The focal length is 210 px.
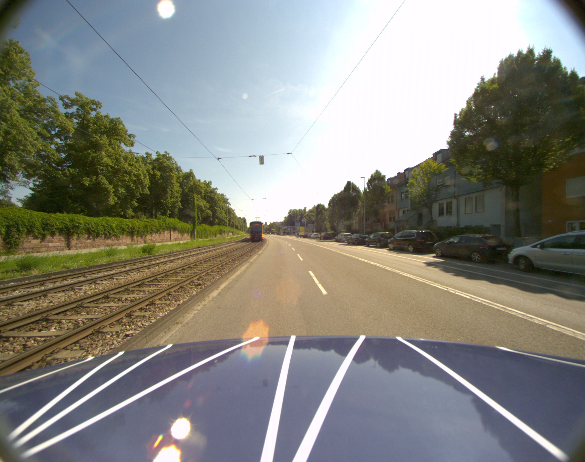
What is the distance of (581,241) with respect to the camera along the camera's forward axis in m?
6.80

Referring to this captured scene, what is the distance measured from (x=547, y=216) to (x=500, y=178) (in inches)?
189

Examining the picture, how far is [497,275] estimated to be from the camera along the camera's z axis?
27.4 feet

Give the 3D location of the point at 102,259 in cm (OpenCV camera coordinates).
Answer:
(-1007, 137, 1082)

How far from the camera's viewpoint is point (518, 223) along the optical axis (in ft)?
43.6

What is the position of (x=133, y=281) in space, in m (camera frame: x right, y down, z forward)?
(-5.70, 1.72, 7.33)

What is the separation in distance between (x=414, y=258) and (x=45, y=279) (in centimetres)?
1733

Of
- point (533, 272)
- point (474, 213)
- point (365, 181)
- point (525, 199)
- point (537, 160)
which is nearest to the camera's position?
point (533, 272)

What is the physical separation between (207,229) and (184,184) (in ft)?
35.7

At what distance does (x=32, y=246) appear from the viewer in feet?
44.2

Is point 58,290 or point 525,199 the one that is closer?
point 58,290

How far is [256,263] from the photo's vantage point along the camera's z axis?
11.2m

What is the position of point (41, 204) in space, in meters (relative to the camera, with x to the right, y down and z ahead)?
(-51.64, -5.89, 42.10)

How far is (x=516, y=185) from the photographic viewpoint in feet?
43.0

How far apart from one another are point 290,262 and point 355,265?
3484 mm

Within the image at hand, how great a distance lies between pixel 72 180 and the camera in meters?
18.3

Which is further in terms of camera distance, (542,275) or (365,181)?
(365,181)

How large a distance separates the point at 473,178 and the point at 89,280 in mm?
22934

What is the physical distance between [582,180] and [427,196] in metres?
12.1

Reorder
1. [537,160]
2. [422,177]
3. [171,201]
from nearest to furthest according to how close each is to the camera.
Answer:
[537,160], [422,177], [171,201]

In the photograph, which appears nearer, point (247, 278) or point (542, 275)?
point (247, 278)

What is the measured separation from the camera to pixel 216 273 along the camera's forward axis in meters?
8.40

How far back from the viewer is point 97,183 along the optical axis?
1914cm
